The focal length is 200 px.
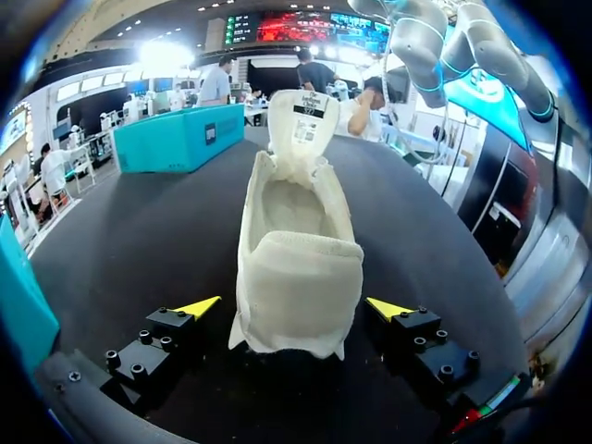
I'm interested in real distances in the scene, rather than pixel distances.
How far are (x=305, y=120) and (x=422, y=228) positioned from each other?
26.6 centimetres

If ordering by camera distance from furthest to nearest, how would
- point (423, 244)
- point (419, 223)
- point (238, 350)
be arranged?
point (419, 223)
point (423, 244)
point (238, 350)

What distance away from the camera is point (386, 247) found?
24.7 cm

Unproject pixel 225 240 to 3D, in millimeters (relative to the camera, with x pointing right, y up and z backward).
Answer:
(-86, -18, -234)

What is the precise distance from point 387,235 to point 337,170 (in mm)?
247

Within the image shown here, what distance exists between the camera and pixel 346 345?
5.54 inches

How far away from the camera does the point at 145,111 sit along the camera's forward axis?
3.584 metres

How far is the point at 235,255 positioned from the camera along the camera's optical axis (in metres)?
0.217

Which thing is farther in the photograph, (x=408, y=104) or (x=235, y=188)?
(x=408, y=104)

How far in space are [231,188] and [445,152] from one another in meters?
2.602

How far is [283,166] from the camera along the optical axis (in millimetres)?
186

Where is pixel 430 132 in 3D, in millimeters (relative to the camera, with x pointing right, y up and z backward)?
(2752, 1894, -2903)

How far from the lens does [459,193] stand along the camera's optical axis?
138.3 centimetres

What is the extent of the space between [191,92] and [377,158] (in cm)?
636.6

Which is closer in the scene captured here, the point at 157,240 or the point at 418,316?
the point at 418,316

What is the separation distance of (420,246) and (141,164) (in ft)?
2.115

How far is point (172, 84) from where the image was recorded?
371.6 cm

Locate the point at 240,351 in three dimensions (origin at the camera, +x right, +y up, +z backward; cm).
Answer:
(-4.1, -9.4, -12.1)

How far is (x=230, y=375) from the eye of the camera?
4.42 inches

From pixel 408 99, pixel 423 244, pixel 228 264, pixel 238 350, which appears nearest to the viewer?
pixel 238 350

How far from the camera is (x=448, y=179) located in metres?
1.378

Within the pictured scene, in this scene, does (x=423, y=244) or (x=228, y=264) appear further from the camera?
(x=423, y=244)

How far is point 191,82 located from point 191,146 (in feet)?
20.817
